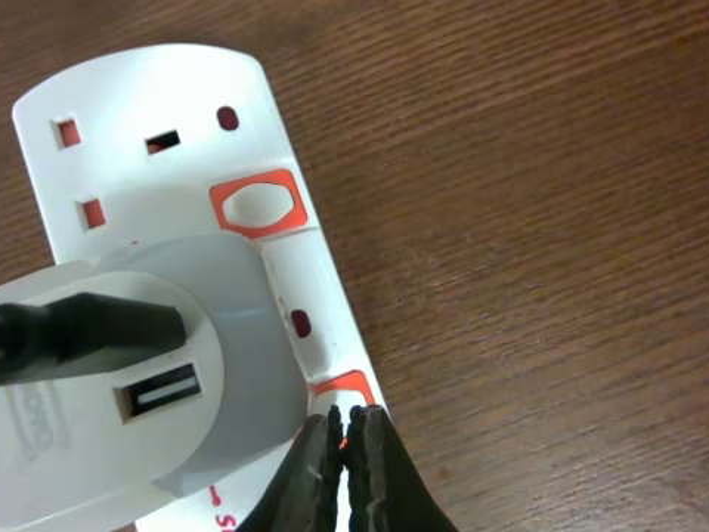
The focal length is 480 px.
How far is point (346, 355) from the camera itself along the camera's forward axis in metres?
0.119

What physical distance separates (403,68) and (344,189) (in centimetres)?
4.2

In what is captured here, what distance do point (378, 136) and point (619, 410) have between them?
10.6 centimetres

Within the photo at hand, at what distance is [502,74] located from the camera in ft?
0.489

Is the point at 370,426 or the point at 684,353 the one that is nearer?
the point at 370,426

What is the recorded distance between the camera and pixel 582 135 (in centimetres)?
14.7

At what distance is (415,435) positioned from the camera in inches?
5.43

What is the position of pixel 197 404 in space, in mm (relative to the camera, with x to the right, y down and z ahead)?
(-26, 23, 79)

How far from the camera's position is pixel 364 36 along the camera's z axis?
14.9cm

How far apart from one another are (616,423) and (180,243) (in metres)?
0.129

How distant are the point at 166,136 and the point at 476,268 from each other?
0.093 m

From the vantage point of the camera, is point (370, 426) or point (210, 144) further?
point (210, 144)

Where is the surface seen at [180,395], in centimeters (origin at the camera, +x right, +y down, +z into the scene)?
(-3.0, 2.2, 8.1)

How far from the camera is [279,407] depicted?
0.279 ft

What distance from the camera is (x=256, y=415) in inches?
3.25

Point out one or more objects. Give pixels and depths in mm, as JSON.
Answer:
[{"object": "red rocker switch", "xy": [340, 392], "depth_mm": 116}, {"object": "white plug adapter", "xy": [86, 399], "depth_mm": 78}]

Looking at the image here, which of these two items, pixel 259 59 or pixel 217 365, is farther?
pixel 259 59

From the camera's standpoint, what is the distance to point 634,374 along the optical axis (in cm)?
14.1
